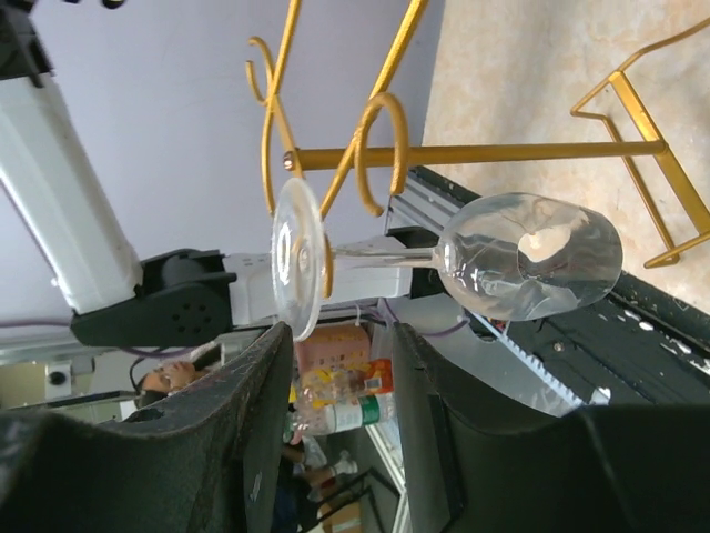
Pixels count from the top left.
The surface at (578, 81) has a depth from the camera of 43.3 cm.
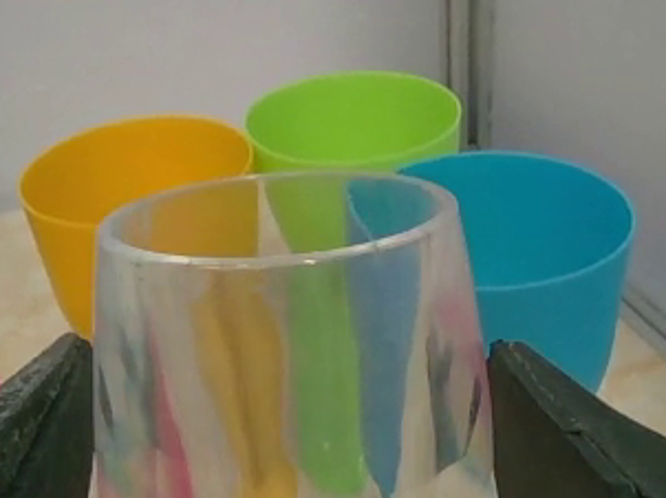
The surface at (561, 485) has a depth from the camera of 10.5 cm.
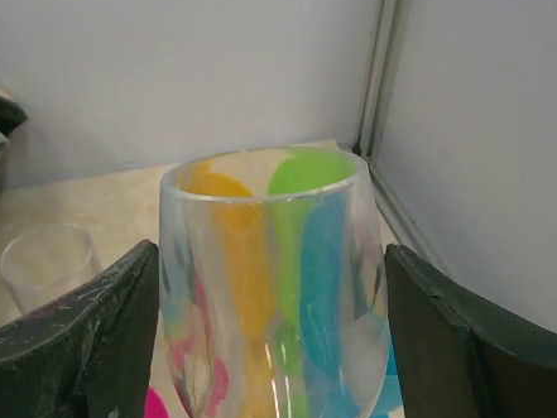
The surface at (416, 379) has a depth from the camera of 11.2 cm.
